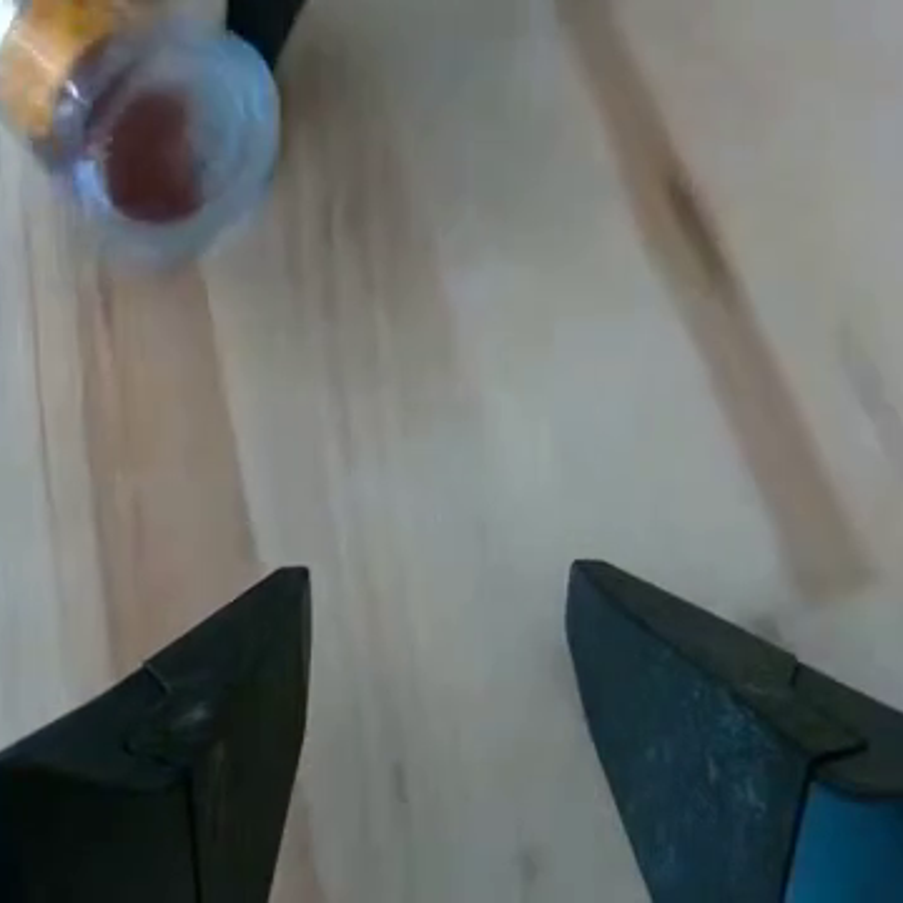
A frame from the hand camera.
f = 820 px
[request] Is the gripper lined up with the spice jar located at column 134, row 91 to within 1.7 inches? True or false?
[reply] false
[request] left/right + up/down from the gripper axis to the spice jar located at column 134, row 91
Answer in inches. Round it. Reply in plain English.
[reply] The in-plane displacement from the gripper axis to the spice jar located at column 134, row 91 amounts to 2 inches to the left and 3 inches up.
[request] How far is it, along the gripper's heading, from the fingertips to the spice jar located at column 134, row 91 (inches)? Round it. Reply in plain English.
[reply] In the pointing direction, the distance still to close between the jaws and the spice jar located at column 134, row 91 is 2 inches.
